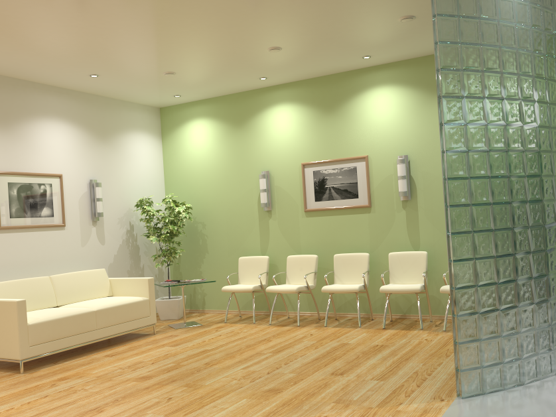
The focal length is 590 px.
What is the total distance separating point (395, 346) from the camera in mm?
6093

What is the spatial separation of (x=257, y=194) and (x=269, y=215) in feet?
1.20

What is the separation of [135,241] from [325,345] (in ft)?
12.6

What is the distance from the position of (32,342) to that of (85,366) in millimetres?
594

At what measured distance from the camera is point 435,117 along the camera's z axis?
7.48m

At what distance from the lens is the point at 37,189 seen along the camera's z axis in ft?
24.4

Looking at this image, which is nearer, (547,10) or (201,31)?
(547,10)

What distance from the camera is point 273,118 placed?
861 cm

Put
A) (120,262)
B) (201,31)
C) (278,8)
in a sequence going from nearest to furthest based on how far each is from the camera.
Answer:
(278,8) < (201,31) < (120,262)

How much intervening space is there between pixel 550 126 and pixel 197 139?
5641 millimetres

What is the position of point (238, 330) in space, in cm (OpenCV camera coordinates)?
(-51, 157, 754)

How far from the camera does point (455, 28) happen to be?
14.4ft

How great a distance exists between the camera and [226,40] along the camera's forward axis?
6.37m

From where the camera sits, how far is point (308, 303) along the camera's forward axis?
8.36 meters

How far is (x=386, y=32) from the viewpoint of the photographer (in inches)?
255

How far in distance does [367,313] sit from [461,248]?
12.4 feet

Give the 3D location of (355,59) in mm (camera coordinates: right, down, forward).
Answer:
(982, -1882, 7474)

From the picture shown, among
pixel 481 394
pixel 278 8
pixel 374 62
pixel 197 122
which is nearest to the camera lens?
pixel 481 394

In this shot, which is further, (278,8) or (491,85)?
(278,8)

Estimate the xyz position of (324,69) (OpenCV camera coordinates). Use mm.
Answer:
(614, -1849, 7896)

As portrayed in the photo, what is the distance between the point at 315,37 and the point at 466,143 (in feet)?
8.86

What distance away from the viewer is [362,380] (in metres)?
4.89

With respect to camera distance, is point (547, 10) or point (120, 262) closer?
point (547, 10)
